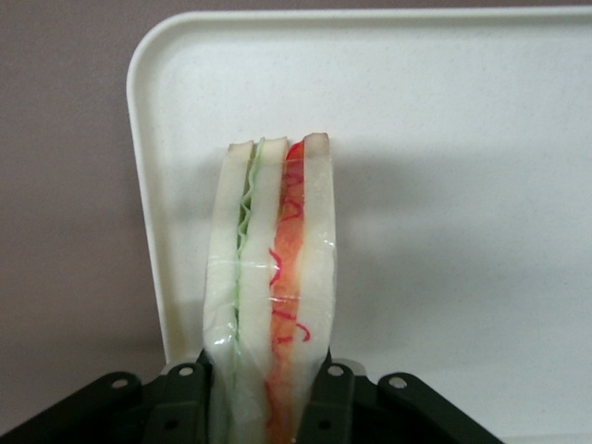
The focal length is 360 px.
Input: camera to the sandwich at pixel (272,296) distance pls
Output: 4.8 inches
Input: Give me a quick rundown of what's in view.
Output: A black gripper is holding a wrapped sandwich upright between its jaws. Behind it is a white tray with rounded corners and a raised rim, lying on a plain brownish-grey surface. Nothing else is on the visible part of the tray.
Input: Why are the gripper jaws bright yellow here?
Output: They aren't yellow, the jaws are black.
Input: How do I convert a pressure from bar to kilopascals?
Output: Multiply the bar value by 100 to get kilopascals.
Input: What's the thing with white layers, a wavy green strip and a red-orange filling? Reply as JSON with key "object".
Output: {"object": "sandwich"}
